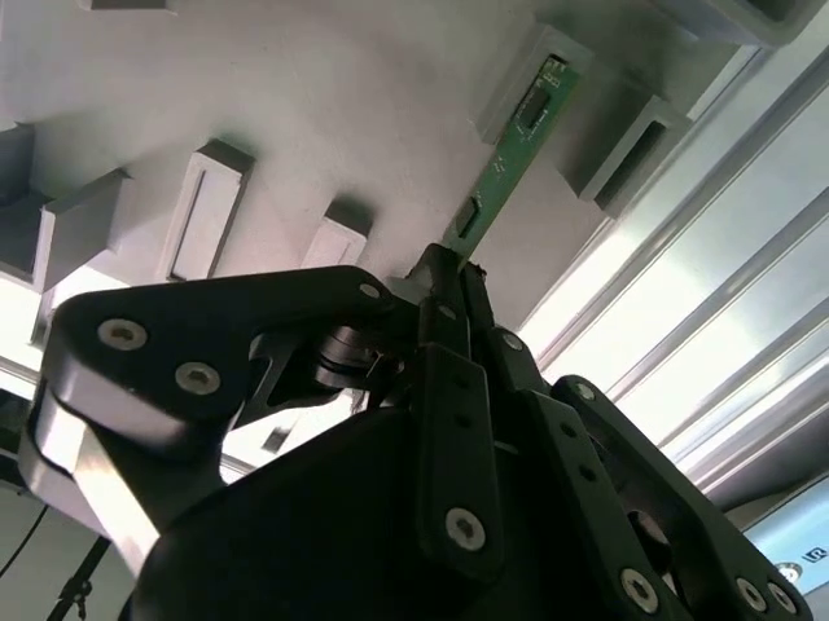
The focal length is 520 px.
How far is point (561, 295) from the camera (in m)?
0.21
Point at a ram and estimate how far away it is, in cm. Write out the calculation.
Position in the image: (517, 141)
Edge pixels: (457, 252), (566, 61)
Size in the image = √((566 − 457)² + (252 − 61)²) = 220 px
Real size ≈ 6.2 cm
Distance = focal length × real size ÷ size in the image = 520 × 6.2 ÷ 220 = 14.7 cm
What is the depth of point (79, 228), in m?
0.17
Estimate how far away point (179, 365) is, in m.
0.07
